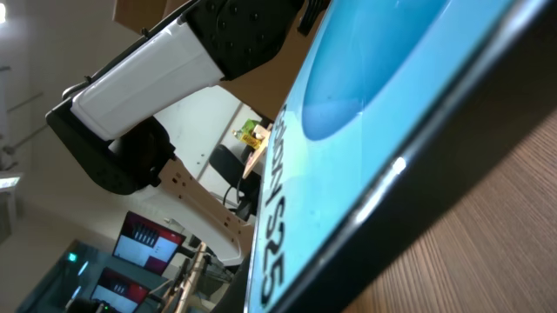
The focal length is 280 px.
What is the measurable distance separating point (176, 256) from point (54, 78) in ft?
7.283

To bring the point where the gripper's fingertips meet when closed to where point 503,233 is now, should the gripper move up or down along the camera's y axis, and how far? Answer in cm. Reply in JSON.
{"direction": "down", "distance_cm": 4.1}

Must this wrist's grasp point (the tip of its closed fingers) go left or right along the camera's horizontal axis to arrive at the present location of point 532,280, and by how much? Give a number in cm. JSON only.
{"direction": "right", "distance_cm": 21.7}

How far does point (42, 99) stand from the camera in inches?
111.21

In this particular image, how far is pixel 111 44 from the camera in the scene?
2.594 meters

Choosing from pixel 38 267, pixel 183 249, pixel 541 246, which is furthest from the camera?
pixel 38 267

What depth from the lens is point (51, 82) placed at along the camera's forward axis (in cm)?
275.2

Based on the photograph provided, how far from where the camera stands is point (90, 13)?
248.3 cm

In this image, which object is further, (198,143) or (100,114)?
(198,143)

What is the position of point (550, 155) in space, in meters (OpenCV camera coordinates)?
(0.267, -0.001, 0.272)

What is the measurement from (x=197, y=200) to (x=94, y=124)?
0.546ft

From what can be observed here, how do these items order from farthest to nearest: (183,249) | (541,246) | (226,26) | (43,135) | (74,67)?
(43,135) → (74,67) → (183,249) → (541,246) → (226,26)

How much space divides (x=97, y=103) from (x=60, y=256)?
176.52 inches

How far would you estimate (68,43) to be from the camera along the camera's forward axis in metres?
2.597

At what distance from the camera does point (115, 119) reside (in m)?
0.293

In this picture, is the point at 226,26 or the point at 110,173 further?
the point at 110,173

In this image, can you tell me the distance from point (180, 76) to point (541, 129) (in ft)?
1.196

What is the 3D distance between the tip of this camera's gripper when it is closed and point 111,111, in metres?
0.268

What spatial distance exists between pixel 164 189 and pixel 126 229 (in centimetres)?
151.2

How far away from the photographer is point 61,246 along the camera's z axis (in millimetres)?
3687

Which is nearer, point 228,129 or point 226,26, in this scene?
point 226,26

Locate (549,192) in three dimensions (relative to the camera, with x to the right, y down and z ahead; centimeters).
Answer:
(25.2, 3.4, 25.8)

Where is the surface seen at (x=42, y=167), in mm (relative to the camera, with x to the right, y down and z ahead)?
(-2735, 136, 3272)

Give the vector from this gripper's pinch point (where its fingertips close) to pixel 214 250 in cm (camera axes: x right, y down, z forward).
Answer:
(-9.4, 11.1, 33.7)

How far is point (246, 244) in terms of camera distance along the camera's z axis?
1.457 feet

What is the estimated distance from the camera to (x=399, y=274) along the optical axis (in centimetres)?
35.9

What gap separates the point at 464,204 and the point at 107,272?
230.2cm
